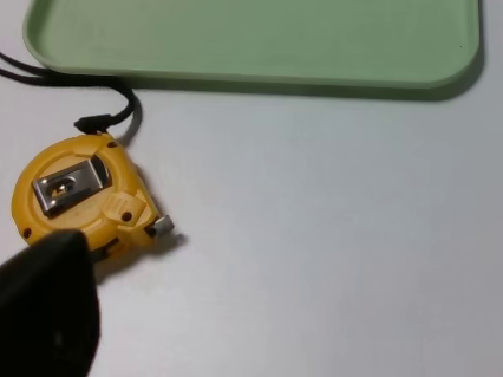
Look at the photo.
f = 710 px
Operator: Determine if the end effector, advanced 400 mm along its pointing direction, would still be short of the yellow tape measure located at 84,193. Yes or no?
Robot: no
Operator: left or right of the gripper, the yellow tape measure located at 84,193?
Robot: left
